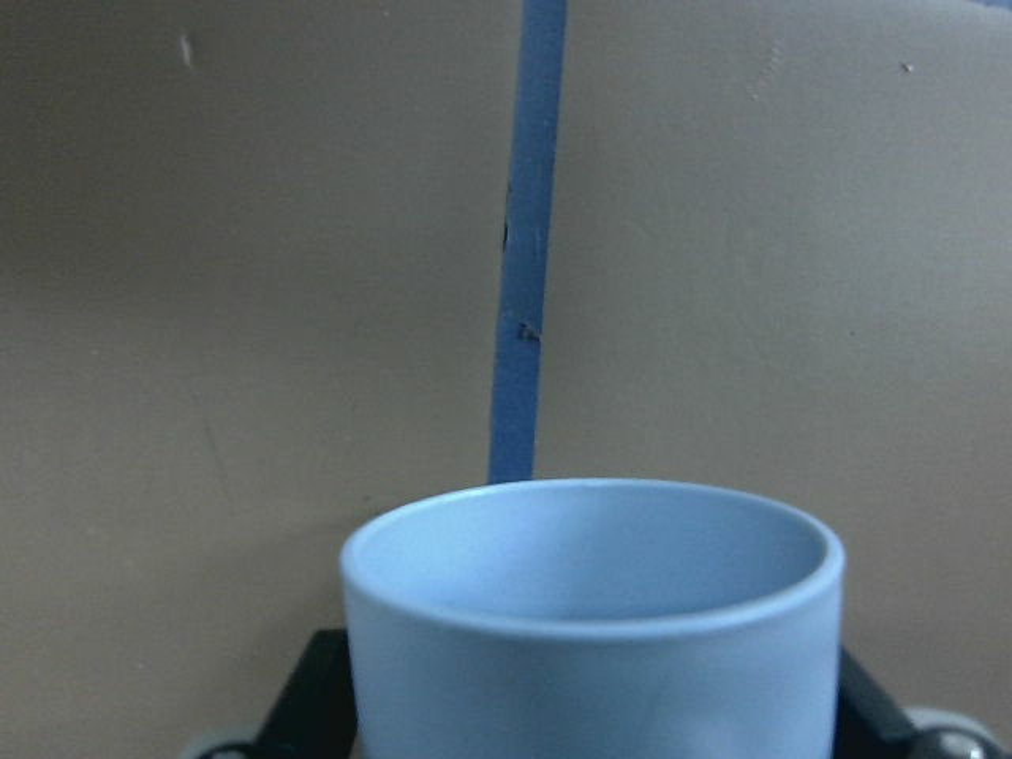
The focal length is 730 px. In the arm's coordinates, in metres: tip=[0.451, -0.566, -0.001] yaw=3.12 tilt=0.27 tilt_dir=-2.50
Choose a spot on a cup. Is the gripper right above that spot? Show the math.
Cup: at (638, 663)
Spot straight below the gripper: (557, 639)
Error right in the picture ≈ -0.006 m (as if seen from straight overhead; perspective puts the point's pixel right of the landing spot)
Error up in the picture ≈ 0.016 m (as if seen from straight overhead; perspective puts the point's pixel below the landing spot)
Picture right, in the arm's axes = (cos(yaw), sin(yaw)) = (cos(3.12), sin(3.12)) = (-1.000, 0.022)
Picture up, in the arm's axes = (-sin(yaw), cos(yaw)) = (-0.022, -1.000)
Move = error right · picture right + error up · picture up = -0.006 · (-1.000, 0.022) + 0.016 · (-0.022, -1.000) = (0.006, -0.016) m
New position = tip + move = (0.451, -0.566) + (0.006, -0.016) = (0.457, -0.582) m
Distance to move = √(0.006² + (-0.016)²) = 0.017 m
Lined up (within 0.02 m)? 0.017 < 0.02, so yes
